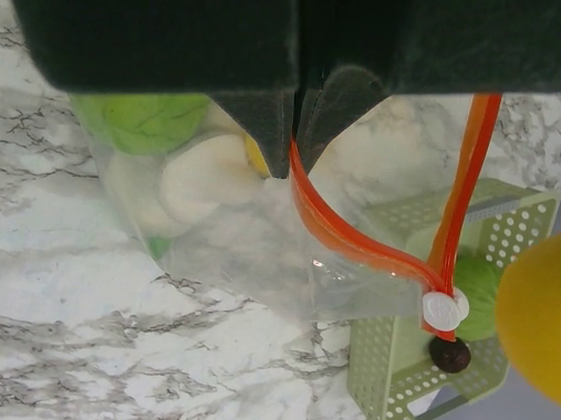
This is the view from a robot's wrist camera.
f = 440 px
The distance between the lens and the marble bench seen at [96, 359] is 38.2 cm.
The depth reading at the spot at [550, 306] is 13.8 cm.
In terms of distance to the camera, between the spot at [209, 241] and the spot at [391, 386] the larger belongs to the spot at [391, 386].
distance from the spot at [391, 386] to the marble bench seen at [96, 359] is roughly 38.0 cm
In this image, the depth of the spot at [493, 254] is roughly 54.3 cm.
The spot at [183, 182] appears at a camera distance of 27.0 cm.
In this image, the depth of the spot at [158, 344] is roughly 40.7 cm.
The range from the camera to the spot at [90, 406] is 40.0 cm.
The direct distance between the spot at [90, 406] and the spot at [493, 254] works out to 48.6 cm.
